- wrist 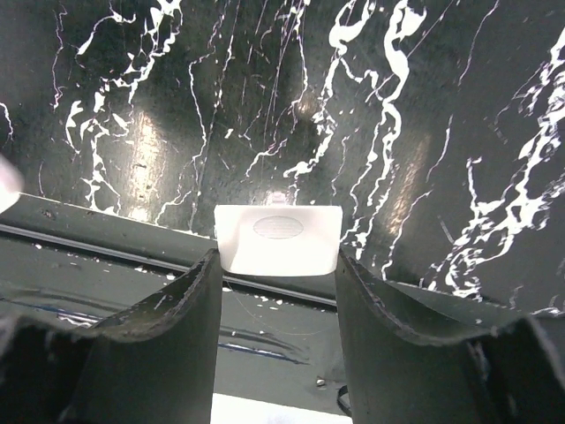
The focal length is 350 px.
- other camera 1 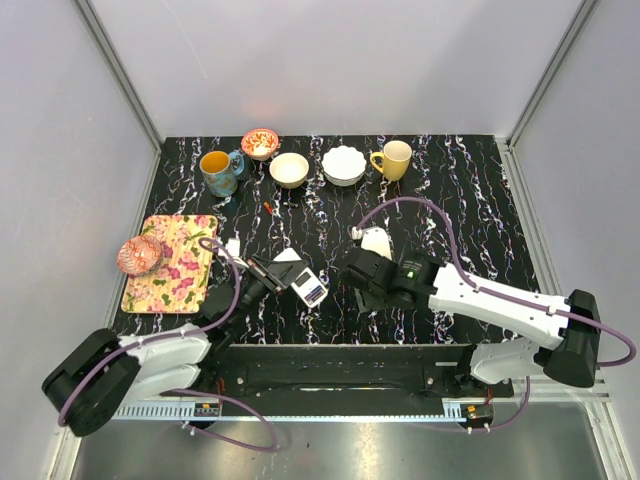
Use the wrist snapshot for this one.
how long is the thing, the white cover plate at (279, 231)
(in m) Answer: Approximately 0.049 m.
